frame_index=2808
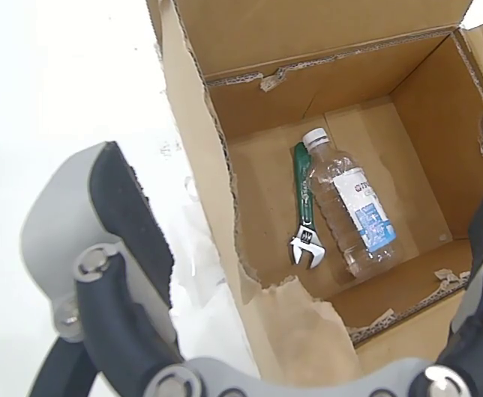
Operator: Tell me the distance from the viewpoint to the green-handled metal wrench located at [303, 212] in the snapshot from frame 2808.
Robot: From the lens, the green-handled metal wrench located at [303, 212] in the snapshot from frame 2808 is about 43.7 cm away.
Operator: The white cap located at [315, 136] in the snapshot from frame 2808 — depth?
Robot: Along the camera's viewing axis, the white cap located at [315, 136] in the snapshot from frame 2808 is 42.0 cm out.
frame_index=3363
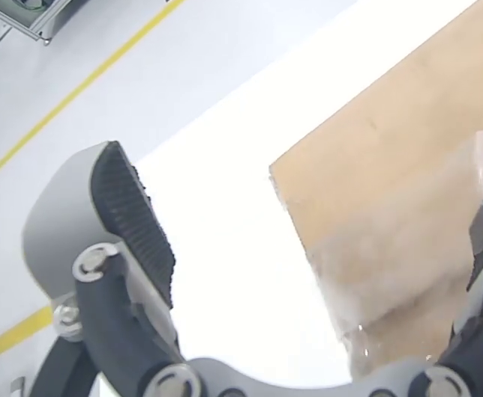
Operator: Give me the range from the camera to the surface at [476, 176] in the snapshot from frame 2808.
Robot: The distance between the lens and the surface at [476, 176] in the snapshot from frame 2808 is 36.8 cm.
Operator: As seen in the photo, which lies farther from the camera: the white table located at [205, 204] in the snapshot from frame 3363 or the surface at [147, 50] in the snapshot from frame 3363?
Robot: Checking the white table located at [205, 204] in the snapshot from frame 3363 against the surface at [147, 50] in the snapshot from frame 3363, the farther from the camera turns out to be the surface at [147, 50] in the snapshot from frame 3363.
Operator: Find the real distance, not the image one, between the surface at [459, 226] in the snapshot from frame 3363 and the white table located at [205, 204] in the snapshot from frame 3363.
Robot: The vector from the surface at [459, 226] in the snapshot from frame 3363 to the white table located at [205, 204] in the snapshot from frame 3363 has a length of 38.7 cm.
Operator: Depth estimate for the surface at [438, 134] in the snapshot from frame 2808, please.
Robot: Measured from the camera, the surface at [438, 134] in the snapshot from frame 2808 is 40.8 cm away.
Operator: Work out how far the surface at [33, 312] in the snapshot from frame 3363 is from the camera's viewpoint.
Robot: The estimated depth of the surface at [33, 312] in the snapshot from frame 3363 from the camera is 196.1 cm.
